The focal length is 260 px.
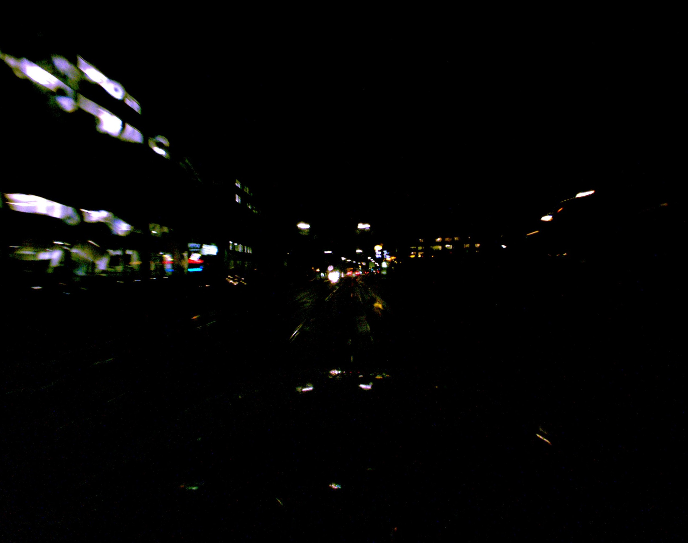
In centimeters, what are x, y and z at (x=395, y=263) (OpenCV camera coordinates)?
(761, -98, 4166)

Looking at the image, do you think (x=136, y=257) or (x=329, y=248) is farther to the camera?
(x=329, y=248)

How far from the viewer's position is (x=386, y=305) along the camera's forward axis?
1173 centimetres

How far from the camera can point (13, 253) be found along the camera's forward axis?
16.5 m

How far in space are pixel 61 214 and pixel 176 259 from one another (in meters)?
11.5

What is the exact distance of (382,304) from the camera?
12271 millimetres

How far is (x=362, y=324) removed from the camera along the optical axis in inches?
300

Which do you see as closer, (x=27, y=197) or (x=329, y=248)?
(x=27, y=197)

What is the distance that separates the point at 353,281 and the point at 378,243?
12890 millimetres

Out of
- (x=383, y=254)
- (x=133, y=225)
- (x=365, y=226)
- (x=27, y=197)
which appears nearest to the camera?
(x=27, y=197)

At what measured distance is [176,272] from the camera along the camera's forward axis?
3148 cm

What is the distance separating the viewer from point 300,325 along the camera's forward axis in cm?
767

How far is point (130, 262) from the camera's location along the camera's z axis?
2497cm

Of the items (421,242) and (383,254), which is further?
(383,254)

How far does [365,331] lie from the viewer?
697cm

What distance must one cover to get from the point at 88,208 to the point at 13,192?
15.2 feet

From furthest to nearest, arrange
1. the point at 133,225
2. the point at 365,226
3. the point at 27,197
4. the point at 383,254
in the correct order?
the point at 383,254
the point at 365,226
the point at 133,225
the point at 27,197

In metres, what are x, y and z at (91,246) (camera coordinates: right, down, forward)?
(-21.19, -1.91, 21.24)

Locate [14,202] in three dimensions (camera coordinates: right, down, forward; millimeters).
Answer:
(-21495, -4301, 16537)

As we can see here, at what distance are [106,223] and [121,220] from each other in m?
4.15

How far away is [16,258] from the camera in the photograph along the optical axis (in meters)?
16.6

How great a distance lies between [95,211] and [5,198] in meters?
5.33

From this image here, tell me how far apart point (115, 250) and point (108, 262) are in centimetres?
120
